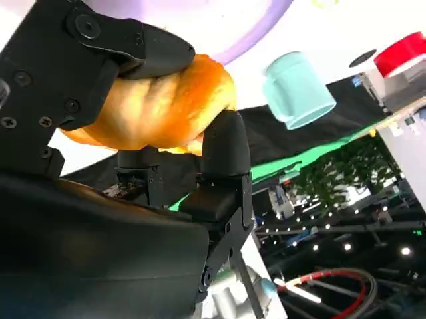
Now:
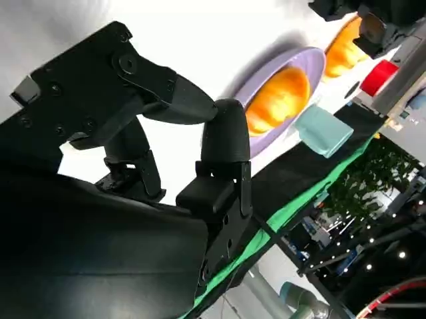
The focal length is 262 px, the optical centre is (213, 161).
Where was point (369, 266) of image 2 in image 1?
[315, 247]
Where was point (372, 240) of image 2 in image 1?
[328, 227]
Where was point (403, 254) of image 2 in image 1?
[348, 246]
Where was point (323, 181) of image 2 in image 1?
[293, 159]
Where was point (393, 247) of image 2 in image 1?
[344, 238]
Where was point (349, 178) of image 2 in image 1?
[330, 166]
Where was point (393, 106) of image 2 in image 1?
[402, 107]
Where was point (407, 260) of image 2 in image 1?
[349, 252]
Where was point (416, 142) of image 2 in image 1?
[407, 152]
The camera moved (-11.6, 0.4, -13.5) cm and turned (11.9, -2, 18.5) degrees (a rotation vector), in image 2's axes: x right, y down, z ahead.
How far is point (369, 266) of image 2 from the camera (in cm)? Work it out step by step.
Same point in image 1: (315, 247)
Lens distortion: small
With the camera's turn undone = (315, 247) rotated by (-11.9, 2, -18.5) degrees = (368, 270)
Disparity in y = 270 - 266 = 4 px, too small to triangulate
Estimated depth: about 522.9 cm
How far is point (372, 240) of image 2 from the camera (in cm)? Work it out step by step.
Same point in image 1: (328, 227)
Lens distortion: small
With the camera's turn undone = (328, 227) rotated by (-11.9, 2, -18.5) degrees = (372, 243)
Disparity in y = 243 - 240 = 3 px, too small to triangulate
Estimated depth: about 515.6 cm
